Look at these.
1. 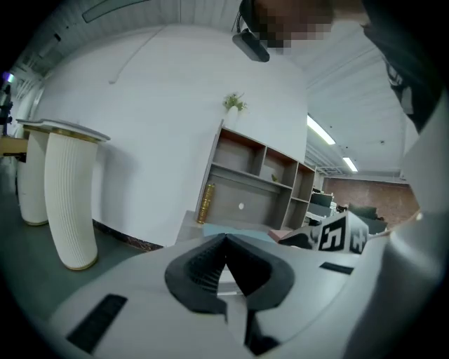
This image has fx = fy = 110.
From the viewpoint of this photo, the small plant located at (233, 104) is 608 mm away.
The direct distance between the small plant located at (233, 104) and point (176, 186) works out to 673 mm.
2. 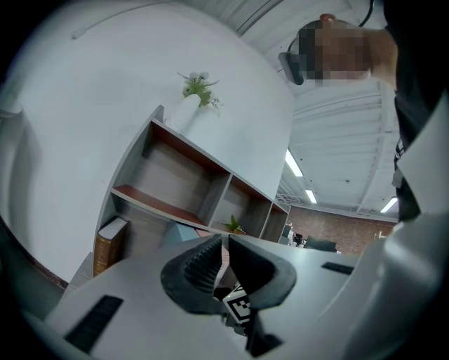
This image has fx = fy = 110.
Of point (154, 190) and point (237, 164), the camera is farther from point (237, 164).
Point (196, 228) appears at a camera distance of 329 mm.
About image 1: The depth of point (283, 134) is 803 mm.
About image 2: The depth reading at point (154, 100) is 330 mm.
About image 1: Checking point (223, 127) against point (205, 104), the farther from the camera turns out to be point (205, 104).
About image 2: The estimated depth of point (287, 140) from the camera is 877 mm.
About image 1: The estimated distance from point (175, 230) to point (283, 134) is 1158 mm.
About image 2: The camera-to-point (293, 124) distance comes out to 1554 mm.
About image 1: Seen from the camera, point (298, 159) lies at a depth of 854 mm.
